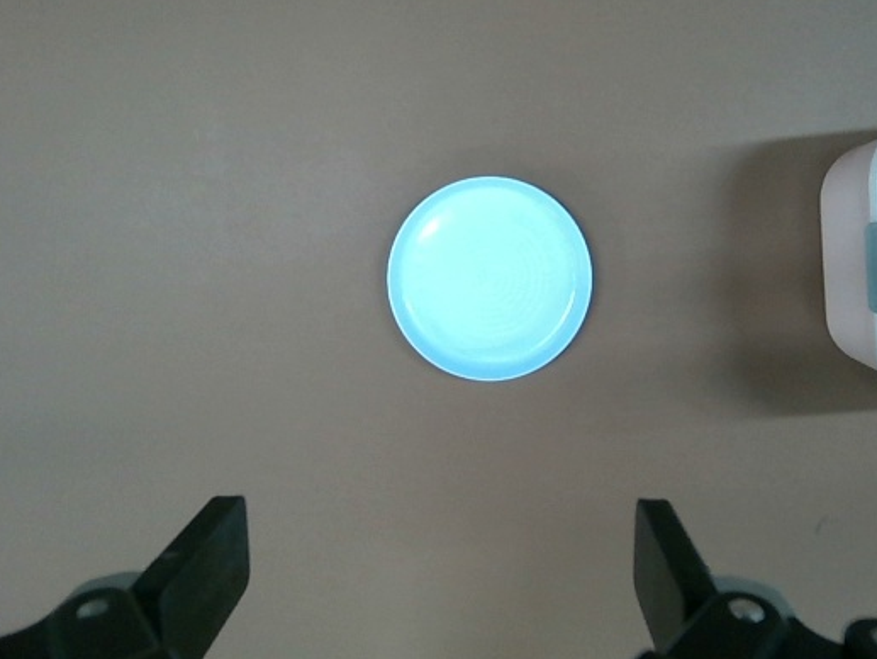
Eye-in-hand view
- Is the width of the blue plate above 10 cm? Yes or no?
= Yes.
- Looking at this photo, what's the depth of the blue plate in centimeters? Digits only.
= 60.8
